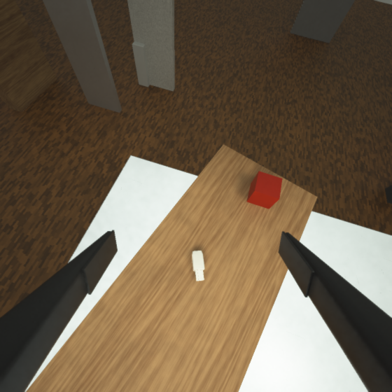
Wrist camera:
Between the point at x=364, y=156 and the plug at x=198, y=265, the nearer to the camera turns out to be the plug at x=198, y=265.
Of the point at x=252, y=231 and the point at x=101, y=159, the one with the larger depth is the point at x=101, y=159.
The distance between the lens and the cube at x=265, y=190 is 0.35 m.
